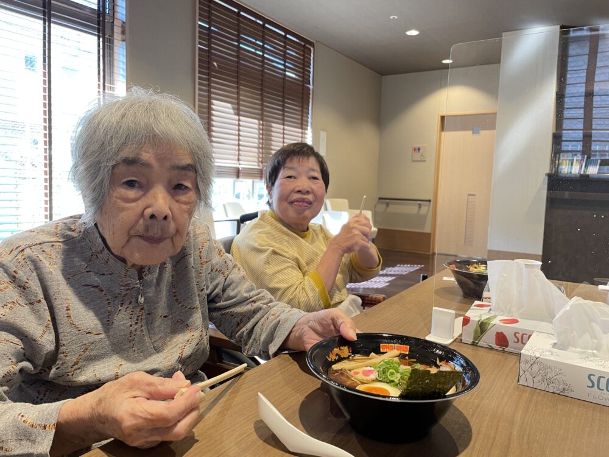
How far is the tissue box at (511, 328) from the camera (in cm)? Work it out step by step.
Opposite edges: (463, 315), (553, 335)
True span: about 22.4 cm
Span in the image = sqrt((553 - 463)^2 + (335 - 315)^2) = 92 px
Focal length: about 430 px
Depth = focal length * true span / span in the image = 430 * 22.4 / 92 = 104.7 cm
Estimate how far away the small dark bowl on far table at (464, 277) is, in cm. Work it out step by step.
Opposite edges: (444, 265), (487, 265)
True span: about 13.9 cm
Span in the image = 487 - 444 = 43 px
Depth = focal length * true span / span in the image = 430 * 13.9 / 43 = 139.0 cm
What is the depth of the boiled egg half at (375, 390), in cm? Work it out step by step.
Opposite edges: (357, 386), (399, 394)
True span: about 7.1 cm
Span in the image = sqrt((399 - 357)^2 + (394 - 386)^2) = 43 px
Depth = focal length * true span / span in the image = 430 * 7.1 / 43 = 71.0 cm
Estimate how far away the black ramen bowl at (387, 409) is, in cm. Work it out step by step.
Opposite edges: (311, 372), (479, 372)
True span: about 24.6 cm
Span in the image = 479 - 311 = 168 px
Depth = focal length * true span / span in the image = 430 * 24.6 / 168 = 63.0 cm
